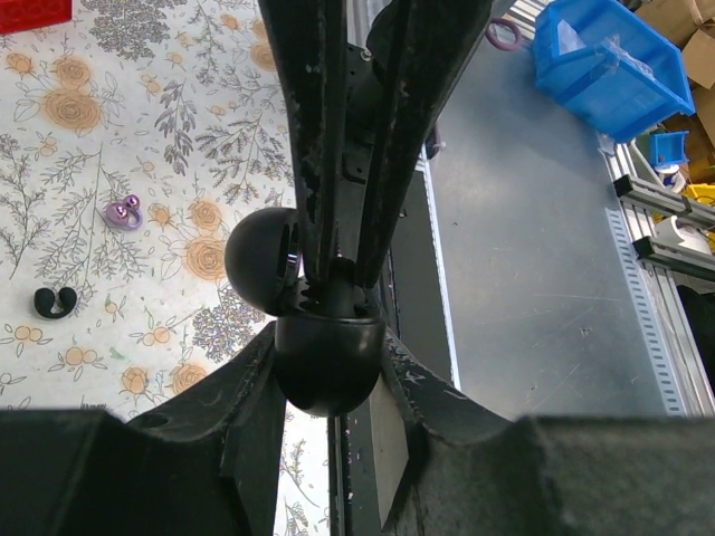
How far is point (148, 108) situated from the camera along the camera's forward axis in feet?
1.417

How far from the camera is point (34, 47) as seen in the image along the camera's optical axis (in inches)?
15.78

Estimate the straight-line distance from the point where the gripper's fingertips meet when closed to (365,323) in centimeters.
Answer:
5.2

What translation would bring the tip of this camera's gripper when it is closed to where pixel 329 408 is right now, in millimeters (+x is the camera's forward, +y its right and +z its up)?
(-47, 3, -9)

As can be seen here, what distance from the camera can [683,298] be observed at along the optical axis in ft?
2.654

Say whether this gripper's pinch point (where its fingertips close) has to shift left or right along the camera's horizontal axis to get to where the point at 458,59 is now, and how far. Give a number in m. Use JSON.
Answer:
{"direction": "right", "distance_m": 0.025}

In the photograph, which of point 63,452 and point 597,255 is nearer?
point 63,452

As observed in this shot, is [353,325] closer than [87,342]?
Yes

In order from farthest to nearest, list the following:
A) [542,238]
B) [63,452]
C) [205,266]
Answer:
[542,238] → [205,266] → [63,452]

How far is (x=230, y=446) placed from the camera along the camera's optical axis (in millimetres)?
60

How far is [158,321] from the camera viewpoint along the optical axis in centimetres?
36.4

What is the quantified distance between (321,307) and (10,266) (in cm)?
33.0

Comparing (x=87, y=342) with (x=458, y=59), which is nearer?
(x=458, y=59)

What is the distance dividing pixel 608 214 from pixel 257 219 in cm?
76.0

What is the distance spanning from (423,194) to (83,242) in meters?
0.358

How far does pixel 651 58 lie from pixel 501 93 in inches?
13.07

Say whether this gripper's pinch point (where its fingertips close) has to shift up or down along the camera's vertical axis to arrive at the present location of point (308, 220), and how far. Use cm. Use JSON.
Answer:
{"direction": "up", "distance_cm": 3.0}

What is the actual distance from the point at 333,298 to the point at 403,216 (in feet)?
1.425

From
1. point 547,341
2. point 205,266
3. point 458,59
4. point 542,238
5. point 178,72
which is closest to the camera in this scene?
point 458,59

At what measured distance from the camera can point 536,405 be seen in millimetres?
519

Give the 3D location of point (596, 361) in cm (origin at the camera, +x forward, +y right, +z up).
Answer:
(59.7, 29.0, -11.4)

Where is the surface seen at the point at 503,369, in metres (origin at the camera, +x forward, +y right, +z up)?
(0.515, 0.154, -0.107)

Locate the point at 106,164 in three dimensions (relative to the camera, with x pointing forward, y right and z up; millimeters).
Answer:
(392, -211, 87)

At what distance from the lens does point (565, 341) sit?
0.584m

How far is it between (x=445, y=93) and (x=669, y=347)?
0.753 metres

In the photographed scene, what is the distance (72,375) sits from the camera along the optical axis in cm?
32.1

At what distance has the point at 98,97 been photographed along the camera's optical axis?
0.412 m
